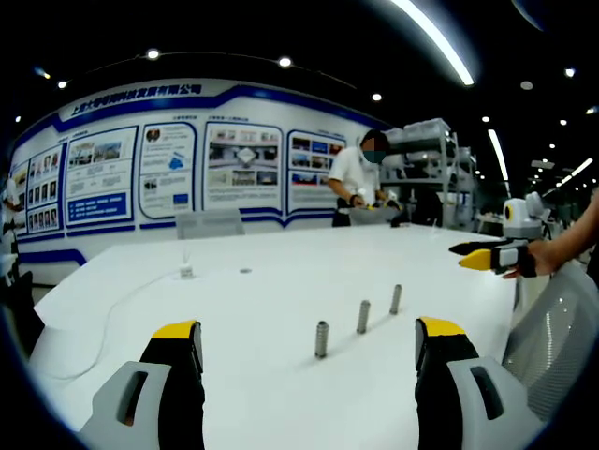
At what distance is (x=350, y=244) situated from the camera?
0.90 metres

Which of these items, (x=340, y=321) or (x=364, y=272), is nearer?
(x=340, y=321)

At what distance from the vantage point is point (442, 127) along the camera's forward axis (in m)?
1.69

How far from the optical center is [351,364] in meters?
0.21

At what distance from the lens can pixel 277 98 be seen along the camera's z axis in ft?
7.09

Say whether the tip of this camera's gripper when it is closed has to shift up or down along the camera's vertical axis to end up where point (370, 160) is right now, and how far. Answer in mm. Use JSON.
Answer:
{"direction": "up", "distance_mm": 630}

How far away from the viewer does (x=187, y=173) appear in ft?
5.94

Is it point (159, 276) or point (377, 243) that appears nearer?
point (159, 276)

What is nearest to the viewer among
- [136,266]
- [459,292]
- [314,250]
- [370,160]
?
[459,292]

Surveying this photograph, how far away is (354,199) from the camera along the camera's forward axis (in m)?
1.51

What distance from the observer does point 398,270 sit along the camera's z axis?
54.1 centimetres

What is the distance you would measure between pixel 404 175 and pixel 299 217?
145.6 centimetres

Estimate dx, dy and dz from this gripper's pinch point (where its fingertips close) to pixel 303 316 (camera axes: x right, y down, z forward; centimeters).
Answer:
(-0.6, 9.6, 21.7)

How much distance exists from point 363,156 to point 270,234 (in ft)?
3.46

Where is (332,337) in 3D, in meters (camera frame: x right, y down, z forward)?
(0.042, 0.165, 0.270)

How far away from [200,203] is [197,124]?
91.8 cm

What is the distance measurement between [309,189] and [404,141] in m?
1.47

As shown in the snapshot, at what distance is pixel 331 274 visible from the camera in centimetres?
53.8

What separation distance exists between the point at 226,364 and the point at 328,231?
110.8 centimetres

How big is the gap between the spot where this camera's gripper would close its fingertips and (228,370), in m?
0.17

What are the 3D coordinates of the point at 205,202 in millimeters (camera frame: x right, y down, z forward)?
(-1092, -292, 1967)

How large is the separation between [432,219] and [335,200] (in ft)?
4.54

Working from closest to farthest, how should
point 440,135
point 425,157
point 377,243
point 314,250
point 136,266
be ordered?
point 136,266, point 314,250, point 377,243, point 440,135, point 425,157

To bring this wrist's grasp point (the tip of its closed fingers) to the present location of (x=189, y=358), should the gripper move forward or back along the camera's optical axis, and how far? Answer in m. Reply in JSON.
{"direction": "back", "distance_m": 0.053}

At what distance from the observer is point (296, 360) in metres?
0.22

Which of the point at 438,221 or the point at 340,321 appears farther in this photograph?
the point at 438,221

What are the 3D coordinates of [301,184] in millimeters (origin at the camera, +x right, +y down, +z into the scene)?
(-44, -582, 2504)
